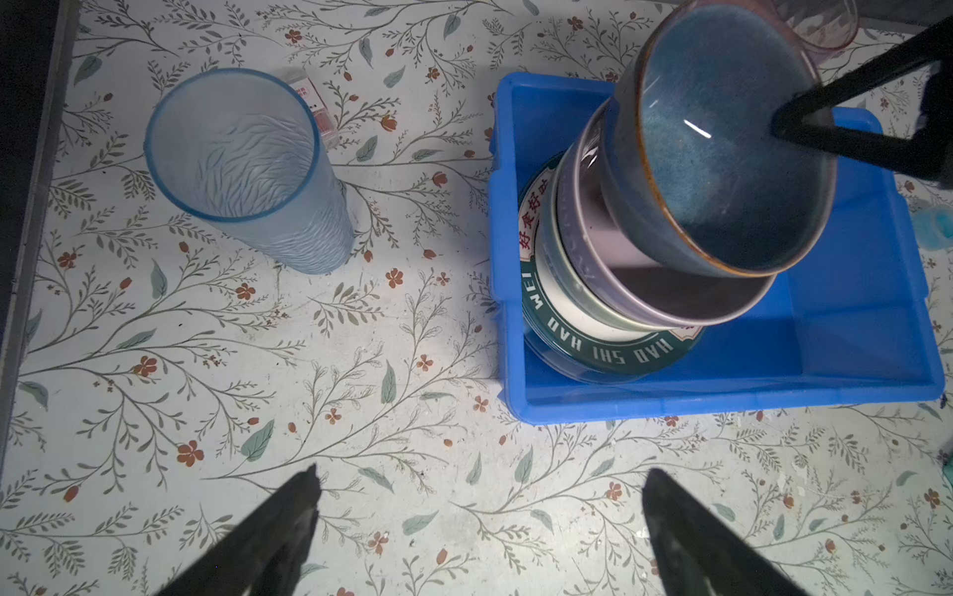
> If the goal is to move the gripper toward the translucent blue tumbler at (247, 171), is the correct sideways direction left or right?
A. left
B. right
A
> Measured against the translucent blue tumbler at (247, 171), does the green lettered plate at (608, 355) sit left or right in the frame?
A. left
B. right
B
> Should the gripper go down or up in the frame to widen its gap from the translucent blue tumbler at (247, 171)?
A. up
B. down
B
> which way does the translucent blue tumbler at (247, 171) move in the image to get to the green lettered plate at (608, 355), up or down?
A. up
B. down
B
> Would the fingertips stop short of the translucent blue tumbler at (247, 171) with the gripper advancing 100 millimetres?
A. No
B. Yes
B
